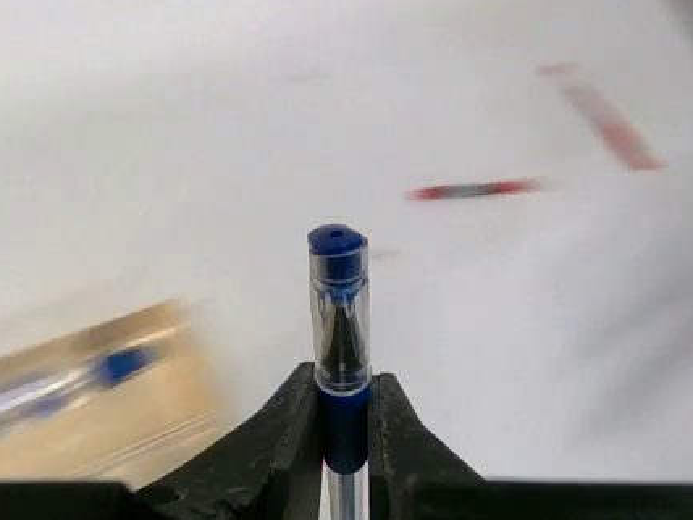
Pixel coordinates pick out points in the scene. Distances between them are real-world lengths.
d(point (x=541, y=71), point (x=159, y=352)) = 0.482 m
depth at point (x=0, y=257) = 0.418 m
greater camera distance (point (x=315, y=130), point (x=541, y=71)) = Point (x=541, y=71)
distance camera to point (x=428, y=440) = 0.095 m
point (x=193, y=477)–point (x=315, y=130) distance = 0.480 m
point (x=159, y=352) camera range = 0.431 m
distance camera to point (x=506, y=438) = 0.505 m
